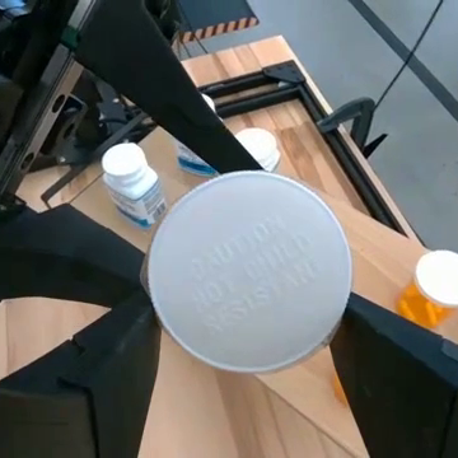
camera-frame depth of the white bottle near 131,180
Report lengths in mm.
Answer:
368
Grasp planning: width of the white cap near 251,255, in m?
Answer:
0.045
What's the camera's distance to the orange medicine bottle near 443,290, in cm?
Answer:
29.9
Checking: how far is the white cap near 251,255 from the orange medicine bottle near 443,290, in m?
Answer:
0.266
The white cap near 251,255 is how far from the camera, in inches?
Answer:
3.6
